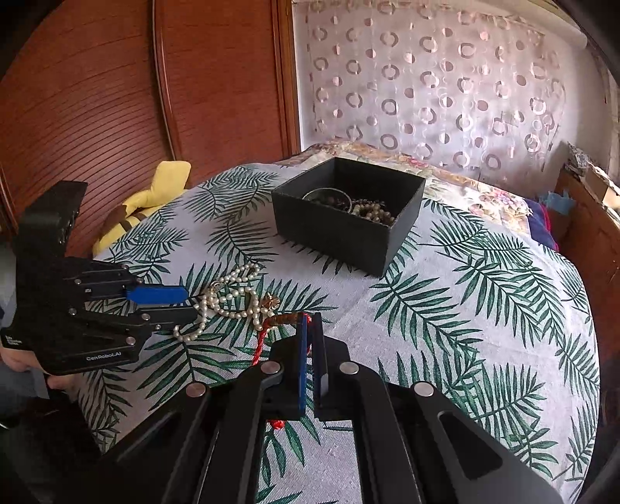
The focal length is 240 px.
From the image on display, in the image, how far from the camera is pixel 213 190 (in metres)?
0.390

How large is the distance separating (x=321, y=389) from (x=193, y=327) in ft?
0.505

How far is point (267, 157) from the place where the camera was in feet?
4.078

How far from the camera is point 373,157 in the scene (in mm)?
1254

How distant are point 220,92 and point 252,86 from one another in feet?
0.684

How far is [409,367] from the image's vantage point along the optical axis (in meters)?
0.148

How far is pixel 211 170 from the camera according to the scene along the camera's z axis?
0.956 m

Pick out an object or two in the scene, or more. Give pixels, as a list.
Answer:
- wooden headboard (116, 97)
- bangle (349, 206)

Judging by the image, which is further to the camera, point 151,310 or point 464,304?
point 464,304

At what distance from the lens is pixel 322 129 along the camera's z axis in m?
2.069

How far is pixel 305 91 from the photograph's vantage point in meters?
1.865

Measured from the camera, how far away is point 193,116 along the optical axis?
2.483 ft

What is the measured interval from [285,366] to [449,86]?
6.895 ft

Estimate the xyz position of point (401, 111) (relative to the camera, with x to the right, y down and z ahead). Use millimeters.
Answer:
(768, -1243, 1582)

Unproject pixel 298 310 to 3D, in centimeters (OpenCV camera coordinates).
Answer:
(-0.8, 4.0, 19.4)

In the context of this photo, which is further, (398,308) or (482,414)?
(398,308)

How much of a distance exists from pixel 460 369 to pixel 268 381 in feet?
0.486

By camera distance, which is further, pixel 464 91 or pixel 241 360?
pixel 464 91
